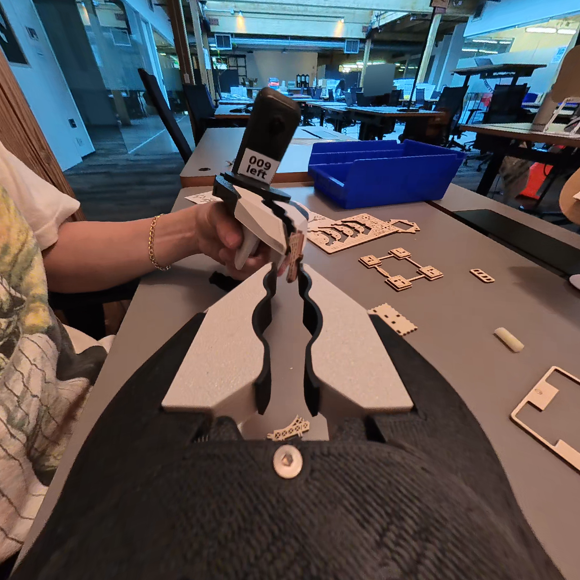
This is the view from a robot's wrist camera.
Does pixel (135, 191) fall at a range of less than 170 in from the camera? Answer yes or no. Yes
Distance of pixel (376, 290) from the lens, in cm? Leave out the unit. 32.6
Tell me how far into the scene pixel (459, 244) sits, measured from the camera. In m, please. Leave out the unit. 0.430
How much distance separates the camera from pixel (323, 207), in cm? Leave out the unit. 55.3
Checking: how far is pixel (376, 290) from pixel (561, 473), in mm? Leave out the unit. 210
